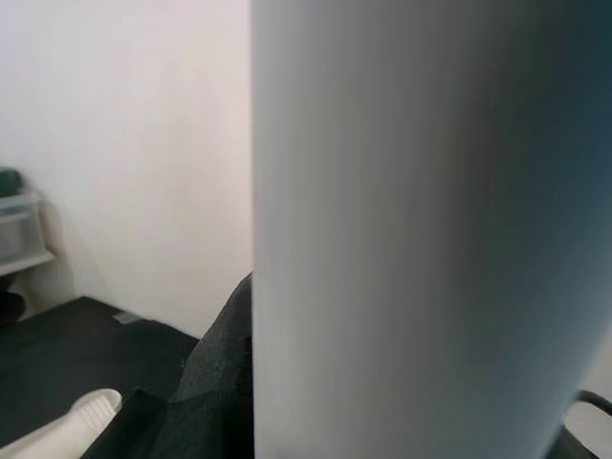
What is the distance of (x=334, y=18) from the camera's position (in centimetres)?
11.6

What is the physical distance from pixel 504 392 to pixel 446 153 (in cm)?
4.5

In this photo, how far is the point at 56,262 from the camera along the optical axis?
0.763 meters

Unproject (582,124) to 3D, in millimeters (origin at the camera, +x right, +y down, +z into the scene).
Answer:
(61, -24, 84)

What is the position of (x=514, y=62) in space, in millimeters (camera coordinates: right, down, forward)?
(41, -34, 76)

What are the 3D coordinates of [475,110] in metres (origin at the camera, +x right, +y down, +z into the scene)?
(0.032, -0.024, 0.074)

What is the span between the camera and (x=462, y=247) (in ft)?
0.222

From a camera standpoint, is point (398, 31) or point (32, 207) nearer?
point (398, 31)

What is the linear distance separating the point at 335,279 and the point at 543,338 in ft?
0.143

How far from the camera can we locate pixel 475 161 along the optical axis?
0.072 m

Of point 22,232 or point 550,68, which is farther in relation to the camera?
point 22,232

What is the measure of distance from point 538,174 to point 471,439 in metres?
0.053

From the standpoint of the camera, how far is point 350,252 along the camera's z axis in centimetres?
7.0

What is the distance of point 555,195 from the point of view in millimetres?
84

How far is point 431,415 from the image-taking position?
0.066 meters

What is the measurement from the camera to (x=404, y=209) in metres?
0.070

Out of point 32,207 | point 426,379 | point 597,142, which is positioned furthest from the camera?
point 32,207

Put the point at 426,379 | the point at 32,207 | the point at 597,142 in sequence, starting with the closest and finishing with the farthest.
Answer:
1. the point at 426,379
2. the point at 597,142
3. the point at 32,207

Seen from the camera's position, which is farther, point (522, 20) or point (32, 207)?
point (32, 207)

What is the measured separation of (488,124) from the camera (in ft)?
0.242

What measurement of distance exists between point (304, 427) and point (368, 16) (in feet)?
0.308

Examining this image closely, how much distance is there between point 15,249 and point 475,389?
96.2cm

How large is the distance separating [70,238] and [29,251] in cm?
13.9
